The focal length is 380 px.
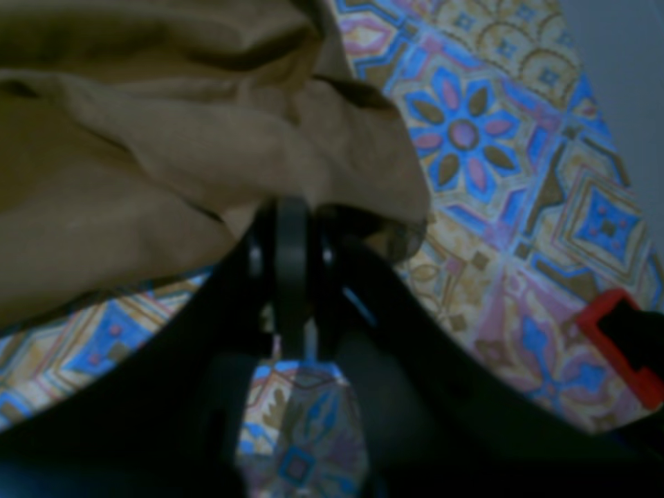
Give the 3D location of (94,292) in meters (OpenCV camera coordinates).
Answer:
(-0.102, 0.019, 0.153)

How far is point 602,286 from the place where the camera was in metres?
0.204

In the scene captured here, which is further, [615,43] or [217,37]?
[615,43]

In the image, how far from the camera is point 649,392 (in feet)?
0.617

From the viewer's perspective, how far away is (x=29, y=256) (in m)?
0.135

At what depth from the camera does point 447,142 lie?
0.202m

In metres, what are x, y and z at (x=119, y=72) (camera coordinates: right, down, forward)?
(-0.095, -0.079, 0.161)

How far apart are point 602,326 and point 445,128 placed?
0.403 ft

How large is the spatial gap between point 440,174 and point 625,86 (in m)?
0.135

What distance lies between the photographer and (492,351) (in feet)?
0.607

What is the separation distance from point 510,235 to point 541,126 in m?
0.067

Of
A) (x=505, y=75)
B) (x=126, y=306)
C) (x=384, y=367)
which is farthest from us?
(x=505, y=75)

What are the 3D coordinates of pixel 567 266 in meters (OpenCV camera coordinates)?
(0.119, 0.009, 0.202)

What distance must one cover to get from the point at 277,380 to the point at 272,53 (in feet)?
0.483

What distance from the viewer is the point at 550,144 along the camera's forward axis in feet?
0.707

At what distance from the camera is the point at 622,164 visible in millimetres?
222

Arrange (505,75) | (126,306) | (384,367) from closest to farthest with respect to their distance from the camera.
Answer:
1. (384,367)
2. (126,306)
3. (505,75)

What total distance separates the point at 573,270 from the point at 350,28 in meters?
0.171

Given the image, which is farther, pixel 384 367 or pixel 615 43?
pixel 615 43

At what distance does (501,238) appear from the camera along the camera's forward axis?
7.79 inches

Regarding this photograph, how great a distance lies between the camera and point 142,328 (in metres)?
0.156
